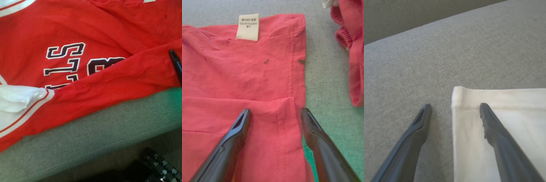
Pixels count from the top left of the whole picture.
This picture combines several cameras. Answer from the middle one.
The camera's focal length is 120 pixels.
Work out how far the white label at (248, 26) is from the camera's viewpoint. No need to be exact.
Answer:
~15cm.
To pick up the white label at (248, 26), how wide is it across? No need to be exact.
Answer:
~3cm.
